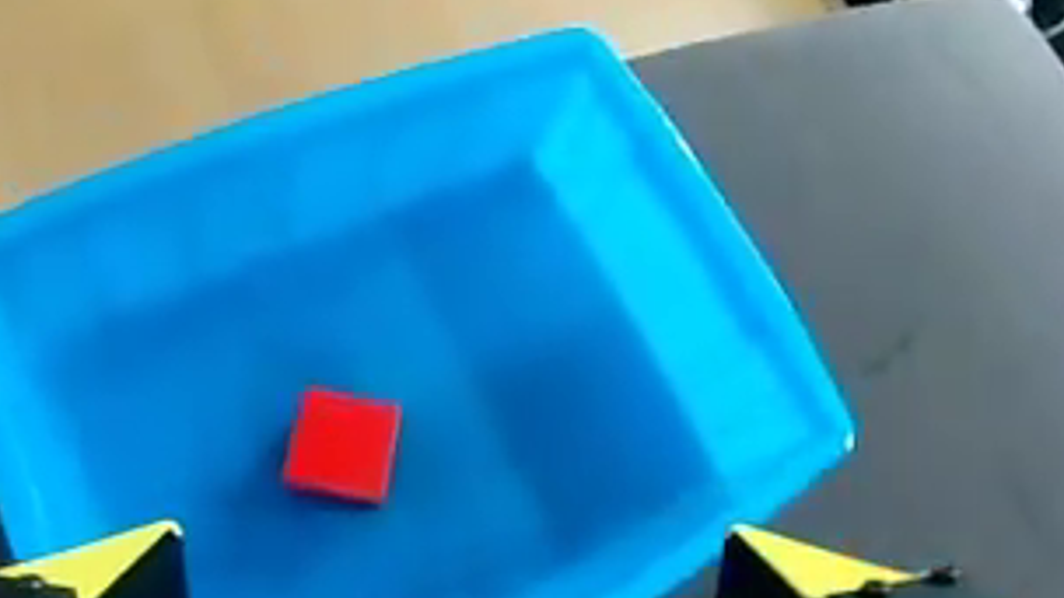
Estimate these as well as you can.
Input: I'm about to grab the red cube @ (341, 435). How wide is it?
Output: I'd estimate 3.0 cm.
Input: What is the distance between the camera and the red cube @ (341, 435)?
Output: Roughly 20.9 cm from the viewpoint.
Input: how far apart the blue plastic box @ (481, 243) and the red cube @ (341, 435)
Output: Approximately 10.1 cm.
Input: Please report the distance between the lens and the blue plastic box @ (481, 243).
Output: It's 28.0 cm away.
